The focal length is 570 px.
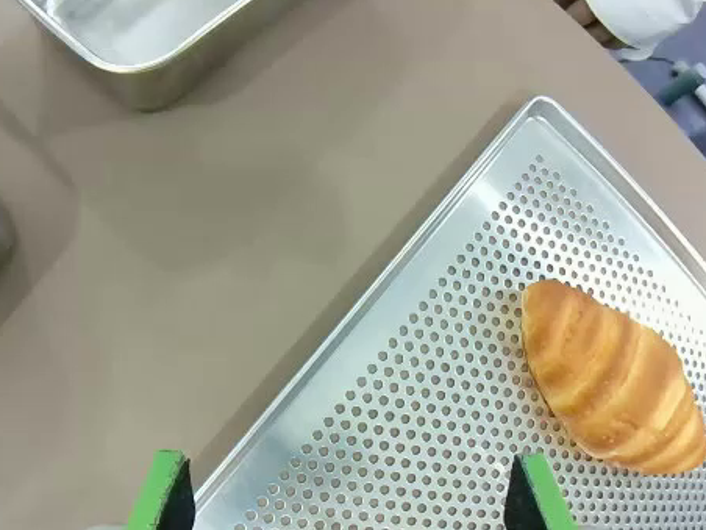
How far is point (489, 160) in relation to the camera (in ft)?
0.983

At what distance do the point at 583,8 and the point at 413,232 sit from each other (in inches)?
12.08

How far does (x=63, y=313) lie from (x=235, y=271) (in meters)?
0.086

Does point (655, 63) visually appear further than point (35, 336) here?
Yes

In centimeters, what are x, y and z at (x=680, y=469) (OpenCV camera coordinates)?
(17.9, 10.9, 26.0)

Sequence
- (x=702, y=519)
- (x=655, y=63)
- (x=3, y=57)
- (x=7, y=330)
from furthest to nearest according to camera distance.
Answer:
(x=655, y=63)
(x=702, y=519)
(x=3, y=57)
(x=7, y=330)

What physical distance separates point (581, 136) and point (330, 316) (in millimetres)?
180

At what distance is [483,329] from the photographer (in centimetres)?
28.2

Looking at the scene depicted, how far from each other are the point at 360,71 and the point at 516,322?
0.159m

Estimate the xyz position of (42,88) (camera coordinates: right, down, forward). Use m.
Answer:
(-0.165, -0.096, 0.262)

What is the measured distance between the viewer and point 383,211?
286mm

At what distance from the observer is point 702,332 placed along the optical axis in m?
0.314

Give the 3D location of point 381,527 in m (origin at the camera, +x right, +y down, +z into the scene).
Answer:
(0.014, 0.125, 0.251)

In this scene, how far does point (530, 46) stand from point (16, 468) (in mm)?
372

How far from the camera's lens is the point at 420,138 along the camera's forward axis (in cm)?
29.9

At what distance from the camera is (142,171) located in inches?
10.43

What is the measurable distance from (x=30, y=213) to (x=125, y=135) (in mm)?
62

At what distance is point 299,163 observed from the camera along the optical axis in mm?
282

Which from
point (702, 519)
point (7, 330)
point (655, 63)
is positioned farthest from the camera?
point (655, 63)

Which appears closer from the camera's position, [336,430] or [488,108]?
[336,430]

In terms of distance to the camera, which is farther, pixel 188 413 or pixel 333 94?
pixel 333 94

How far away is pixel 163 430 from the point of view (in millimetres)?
242

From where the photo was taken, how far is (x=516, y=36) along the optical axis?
0.328m
